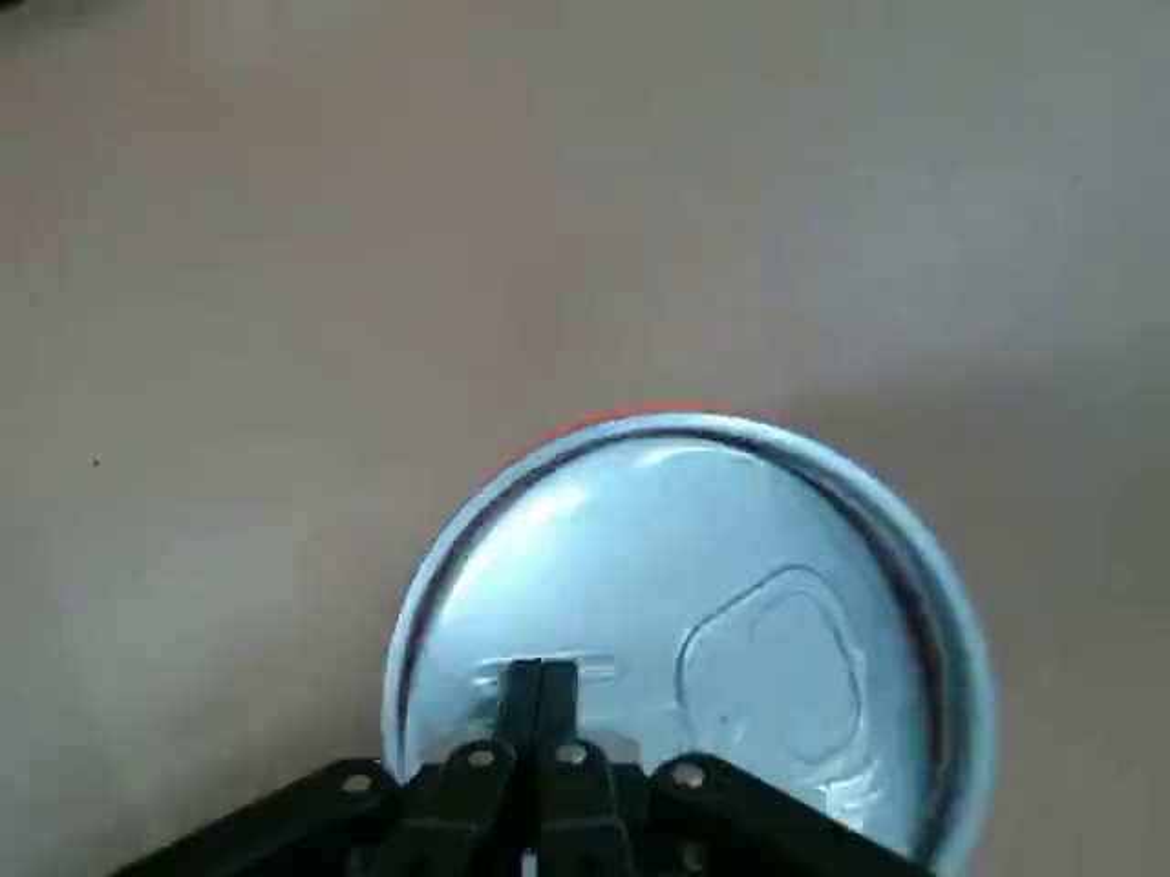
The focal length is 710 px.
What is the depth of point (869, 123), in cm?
40.5
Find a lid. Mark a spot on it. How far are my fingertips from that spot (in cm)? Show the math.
Where the fingertips would meet: pixel (548, 689), depth ≈ 15.6 cm
Lid: pixel (721, 603), depth ≈ 18.1 cm
Forward = object depth − fingertip depth = 18.1 − 15.6 = 2.5 cm
Right of the fingertips ≈ 4.3 cm
Down from the fingertips ≈ -1.3 cm
Straight-line distance = √(forward² + right² + down²) = √(2.5² + 4.3² + (-1.3)²) = 5.1 cm
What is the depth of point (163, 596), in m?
0.414
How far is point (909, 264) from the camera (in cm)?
39.9
